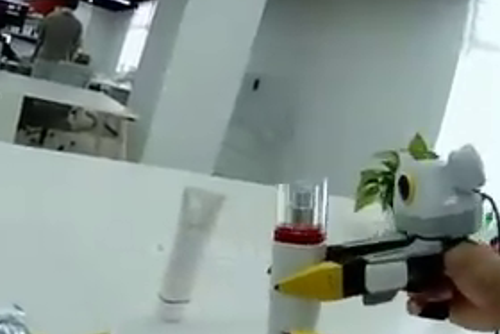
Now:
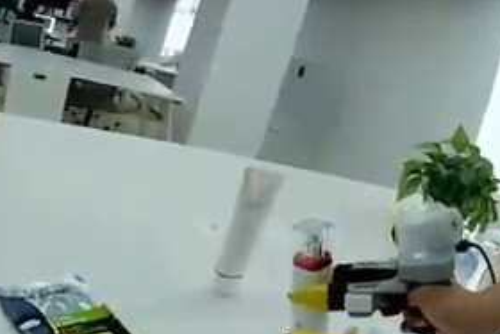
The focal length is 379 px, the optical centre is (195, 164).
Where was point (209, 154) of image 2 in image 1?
[163, 172]
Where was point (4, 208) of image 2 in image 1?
out of view
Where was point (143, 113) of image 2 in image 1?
[98, 131]
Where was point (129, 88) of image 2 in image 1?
[83, 106]
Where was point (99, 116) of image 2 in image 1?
[53, 135]
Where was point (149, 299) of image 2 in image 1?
[90, 328]
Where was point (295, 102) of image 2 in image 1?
[250, 116]
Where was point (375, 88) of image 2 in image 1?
[331, 99]
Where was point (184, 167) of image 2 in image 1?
[133, 186]
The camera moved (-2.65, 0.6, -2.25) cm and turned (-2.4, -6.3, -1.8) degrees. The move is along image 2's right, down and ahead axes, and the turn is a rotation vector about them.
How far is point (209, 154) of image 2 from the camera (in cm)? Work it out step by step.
Match in image 1: (163, 172)
Lens distortion: small
With the camera's turn undone = (163, 172) rotated by (2.4, 6.3, 1.8) degrees = (205, 156)
Shift in x = 205 - 209 = -4 px, too small to triangulate
Depth by eye ≈ 124.8 cm
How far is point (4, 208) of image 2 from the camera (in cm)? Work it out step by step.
Match in image 1: out of view, so can't triangulate
Depth by eye ≈ 53.7 cm
